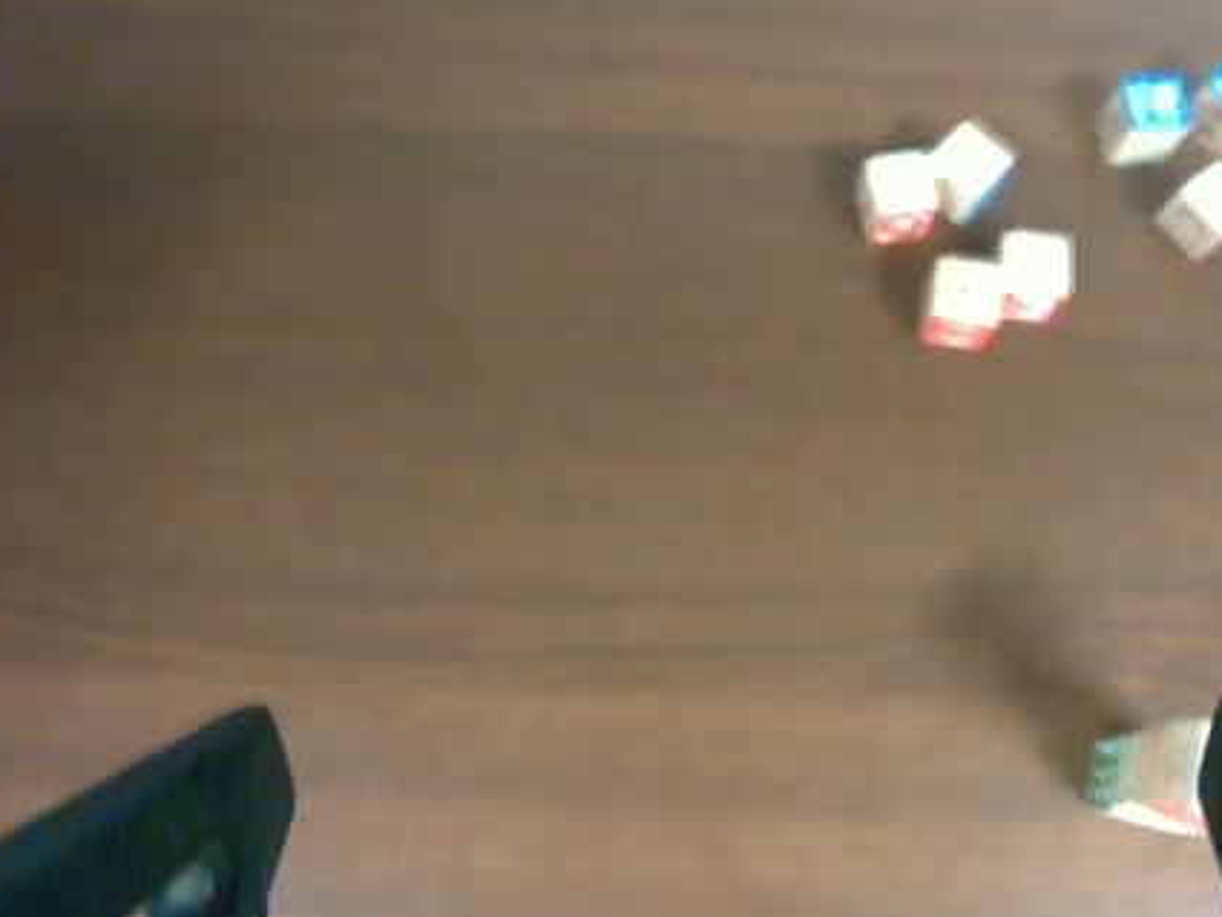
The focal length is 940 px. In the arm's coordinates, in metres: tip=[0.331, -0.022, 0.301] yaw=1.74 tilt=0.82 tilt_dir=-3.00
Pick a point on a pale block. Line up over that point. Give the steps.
Pale block: pixel (1220, 199)
Where the gripper would land: (727, 770)
Gap right in the image ~ 0.234 m
Gap up in the image ~ 0.258 m
Image right, in the arm's axes = (cos(yaw), sin(yaw)) = (cos(1.74), sin(1.74)) = (-0.168, 0.986)
Image up, in the arm's axes = (-sin(yaw), cos(yaw)) = (-0.986, -0.168)
Move = gap right * image right + gap up * image up = 0.234 * (-0.168, 0.986) + 0.258 * (-0.986, -0.168) = (-0.294, 0.187) m
Goal = tip + move = (0.331, -0.022) + (-0.294, 0.187) = (0.037, 0.165) m
Distance to move = sqrt((-0.294)**2 + 0.187**2) = 0.348 m
Lined up before the move (within 0.02 m)? 0.348 >= 0.02, so no
